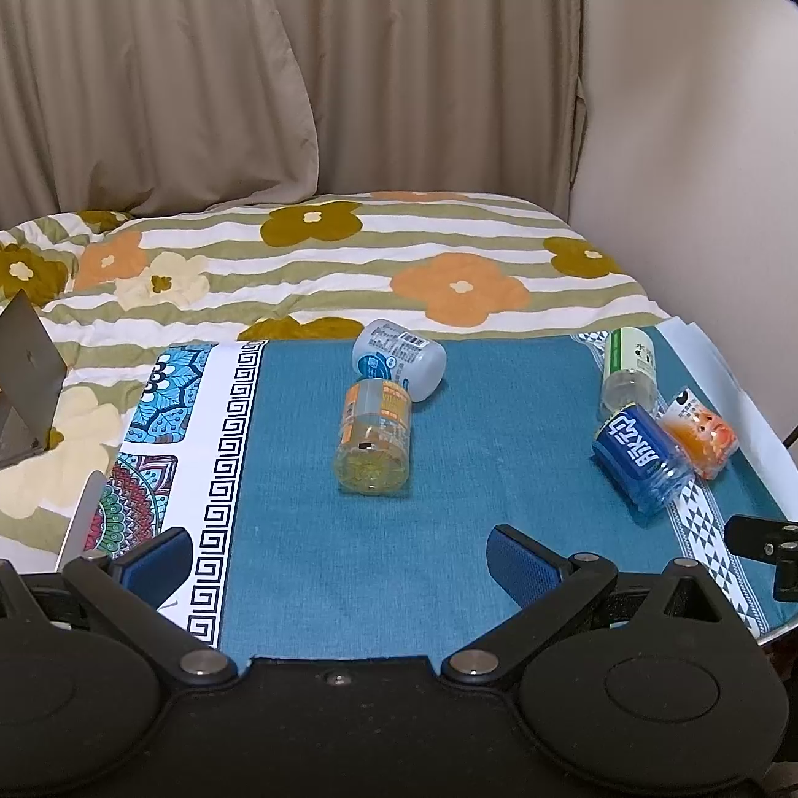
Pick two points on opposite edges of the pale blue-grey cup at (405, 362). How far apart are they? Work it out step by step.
True size ≈ 9.0 cm
Opposite edges: (355, 340), (441, 379)
Size in the image = √((441 − 355)² + (379 − 340)²) = 94 px
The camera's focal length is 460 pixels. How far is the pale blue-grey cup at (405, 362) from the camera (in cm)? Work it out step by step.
Distance from the camera = focal length × true size / size in the image = 460 × 9.0 / 94 = 44.0 cm
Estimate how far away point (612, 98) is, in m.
0.902
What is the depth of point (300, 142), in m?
1.128
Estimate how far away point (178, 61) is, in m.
0.955
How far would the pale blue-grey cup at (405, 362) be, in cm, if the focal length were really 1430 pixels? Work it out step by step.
Distance from the camera = focal length × true size / size in the image = 1430 × 9.0 / 94 = 136.9 cm
